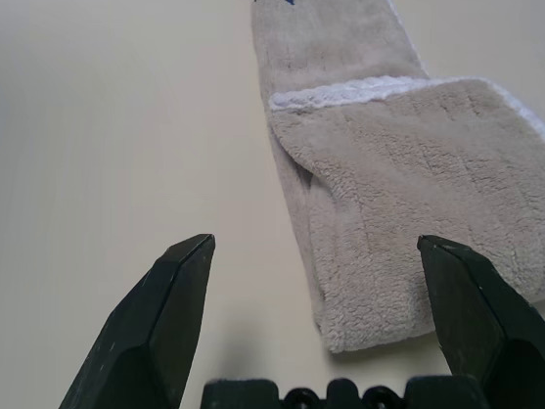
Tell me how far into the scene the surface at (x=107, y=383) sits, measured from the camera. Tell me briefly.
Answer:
I'd say 65mm.
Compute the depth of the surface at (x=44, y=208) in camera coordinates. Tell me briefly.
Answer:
The depth is 172mm.
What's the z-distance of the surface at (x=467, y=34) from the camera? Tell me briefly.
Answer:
The surface at (x=467, y=34) sits about 280mm away.
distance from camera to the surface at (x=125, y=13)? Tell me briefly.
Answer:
Depth: 259mm.
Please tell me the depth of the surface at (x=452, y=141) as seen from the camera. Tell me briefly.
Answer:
The camera is 139mm from the surface at (x=452, y=141).
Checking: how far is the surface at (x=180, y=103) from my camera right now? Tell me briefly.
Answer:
219mm, roughly.
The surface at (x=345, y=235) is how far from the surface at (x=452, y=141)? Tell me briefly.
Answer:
~56mm
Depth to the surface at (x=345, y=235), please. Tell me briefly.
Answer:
Close to 121mm.
